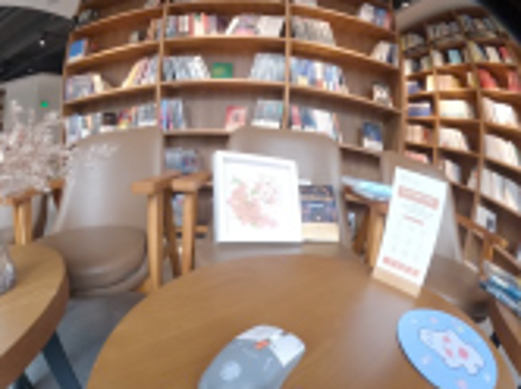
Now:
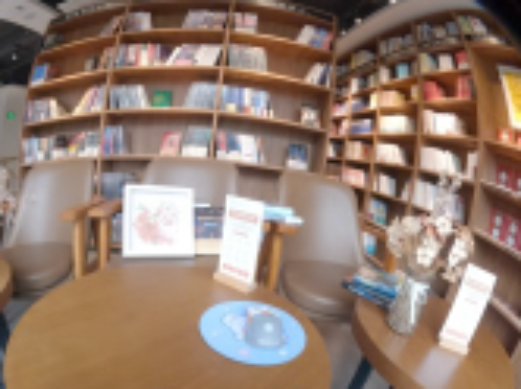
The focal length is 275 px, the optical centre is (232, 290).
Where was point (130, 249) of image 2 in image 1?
[226, 232]
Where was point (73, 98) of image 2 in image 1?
[119, 73]
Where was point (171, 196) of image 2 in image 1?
[270, 168]
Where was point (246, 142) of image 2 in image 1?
[321, 118]
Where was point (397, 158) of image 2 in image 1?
[460, 144]
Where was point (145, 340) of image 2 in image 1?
[353, 385]
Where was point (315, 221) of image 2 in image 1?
hidden
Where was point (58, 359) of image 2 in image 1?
out of view
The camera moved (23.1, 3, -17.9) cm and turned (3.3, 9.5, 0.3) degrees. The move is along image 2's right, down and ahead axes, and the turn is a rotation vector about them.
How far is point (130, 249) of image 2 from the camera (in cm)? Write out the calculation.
Match in image 1: (226, 232)
Lens distortion: too large to triangulate
Depth by eye ≈ 97.9 cm
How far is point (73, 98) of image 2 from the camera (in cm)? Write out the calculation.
Match in image 1: (119, 73)
Lens distortion: too large to triangulate
Depth by eye ≈ 161.6 cm
